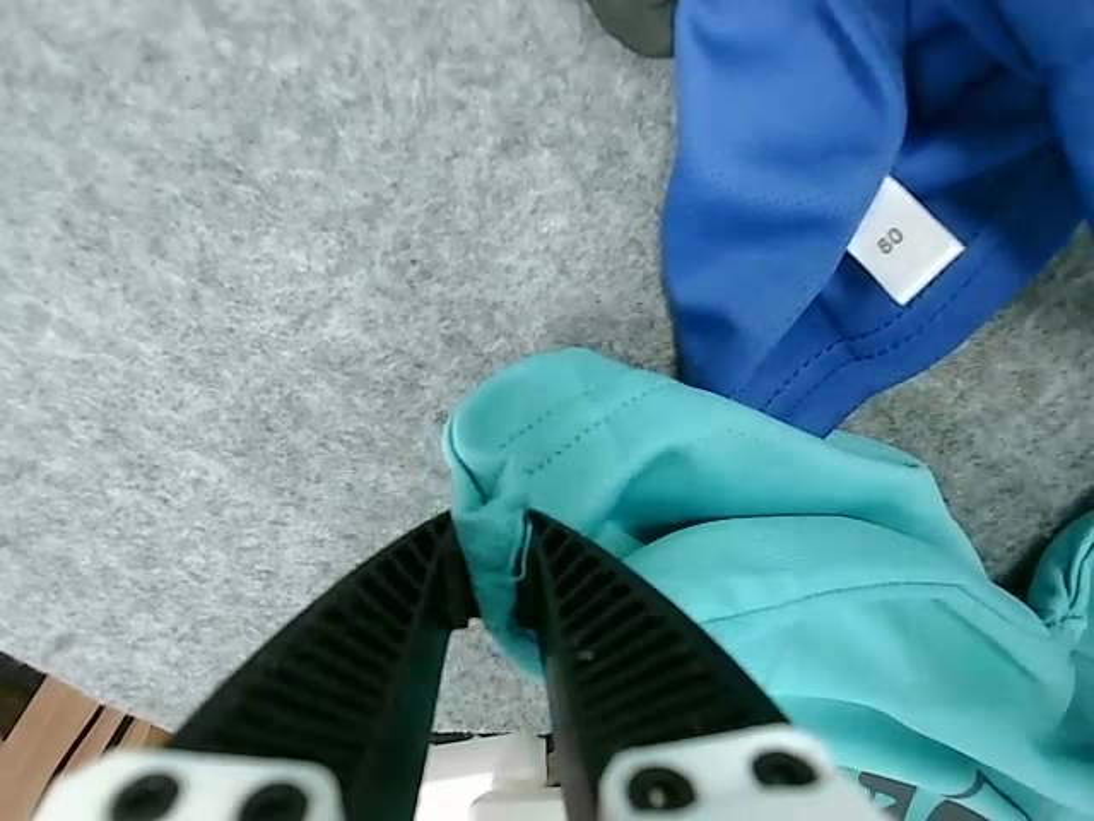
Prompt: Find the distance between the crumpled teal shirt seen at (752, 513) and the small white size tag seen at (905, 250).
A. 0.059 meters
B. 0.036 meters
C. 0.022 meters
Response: A.

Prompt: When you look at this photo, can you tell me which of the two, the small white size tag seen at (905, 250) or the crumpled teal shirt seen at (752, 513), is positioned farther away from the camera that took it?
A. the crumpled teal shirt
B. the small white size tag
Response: A.

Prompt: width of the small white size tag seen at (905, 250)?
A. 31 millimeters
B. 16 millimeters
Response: B.

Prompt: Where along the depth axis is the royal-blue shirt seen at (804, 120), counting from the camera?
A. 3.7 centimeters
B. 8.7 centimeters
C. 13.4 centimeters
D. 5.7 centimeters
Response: C.

